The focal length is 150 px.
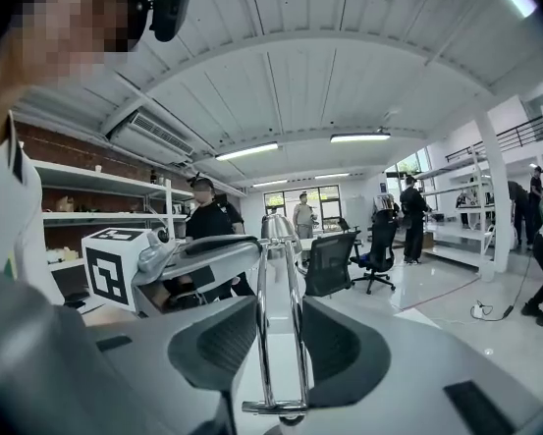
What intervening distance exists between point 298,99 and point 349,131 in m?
1.419

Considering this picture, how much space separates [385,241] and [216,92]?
9.998ft

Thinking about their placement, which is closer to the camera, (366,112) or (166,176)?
(366,112)

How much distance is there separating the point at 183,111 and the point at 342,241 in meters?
2.824

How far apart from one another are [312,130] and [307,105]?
76.6 cm

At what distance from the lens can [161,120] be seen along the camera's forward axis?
189.9 cm

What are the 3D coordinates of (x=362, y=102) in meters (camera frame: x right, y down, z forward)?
(1.480, -1.928, 1.881)

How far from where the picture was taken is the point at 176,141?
88.02 inches

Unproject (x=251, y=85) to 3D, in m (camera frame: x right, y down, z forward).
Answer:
(-0.281, -1.774, 1.643)

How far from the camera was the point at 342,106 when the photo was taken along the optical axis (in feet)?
6.702

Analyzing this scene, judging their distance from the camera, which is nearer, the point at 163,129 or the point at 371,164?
the point at 163,129

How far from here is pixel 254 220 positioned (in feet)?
16.542

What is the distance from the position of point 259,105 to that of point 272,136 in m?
0.932

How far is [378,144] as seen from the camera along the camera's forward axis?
3.104 m

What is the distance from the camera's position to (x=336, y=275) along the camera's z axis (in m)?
1.353

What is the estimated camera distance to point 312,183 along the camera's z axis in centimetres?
490.7

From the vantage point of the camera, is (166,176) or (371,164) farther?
(371,164)

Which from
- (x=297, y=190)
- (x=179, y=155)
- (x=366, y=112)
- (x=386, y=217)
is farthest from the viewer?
(x=297, y=190)

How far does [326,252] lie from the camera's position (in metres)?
1.261

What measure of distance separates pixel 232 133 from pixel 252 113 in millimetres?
682

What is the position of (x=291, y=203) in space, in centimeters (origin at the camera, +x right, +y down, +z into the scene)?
(65.5, -46.1, 494.7)

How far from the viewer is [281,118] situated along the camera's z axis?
240.8 cm

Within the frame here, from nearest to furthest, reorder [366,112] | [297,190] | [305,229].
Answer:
[366,112], [305,229], [297,190]
